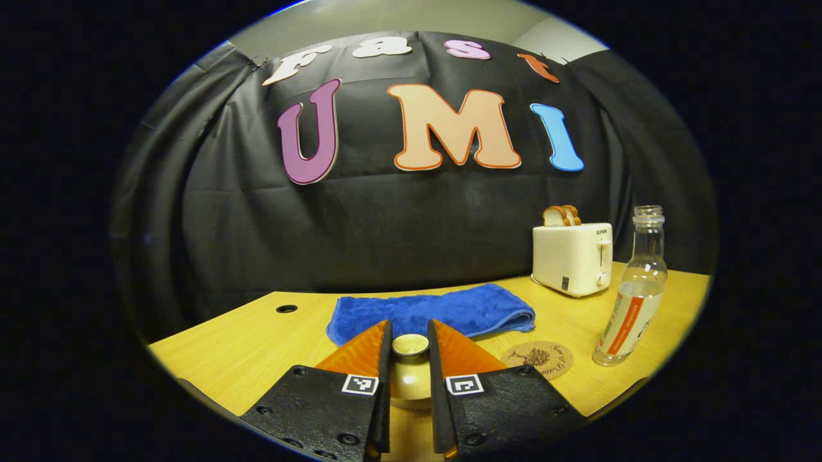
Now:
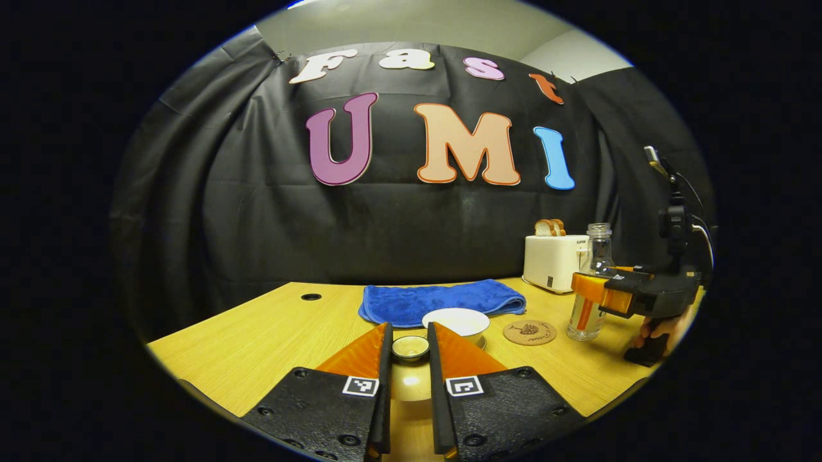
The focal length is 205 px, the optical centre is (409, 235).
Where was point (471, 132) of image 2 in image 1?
[457, 111]
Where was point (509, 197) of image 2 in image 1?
[509, 183]
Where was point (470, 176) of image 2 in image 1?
[459, 159]
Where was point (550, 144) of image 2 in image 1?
[550, 121]
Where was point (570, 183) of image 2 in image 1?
[579, 164]
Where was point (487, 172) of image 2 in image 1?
[480, 155]
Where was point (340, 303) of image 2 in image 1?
[311, 319]
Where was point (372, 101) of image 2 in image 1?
[335, 88]
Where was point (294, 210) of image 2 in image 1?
[269, 214]
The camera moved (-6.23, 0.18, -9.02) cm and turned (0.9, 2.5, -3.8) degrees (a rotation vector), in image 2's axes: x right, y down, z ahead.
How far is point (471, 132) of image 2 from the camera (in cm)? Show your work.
In image 1: (457, 111)
Lens distortion: too large to triangulate
Estimated depth ≈ 55.8 cm
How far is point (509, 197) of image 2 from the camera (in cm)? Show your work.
In image 1: (509, 183)
Lens distortion: too large to triangulate
Estimated depth ≈ 58.1 cm
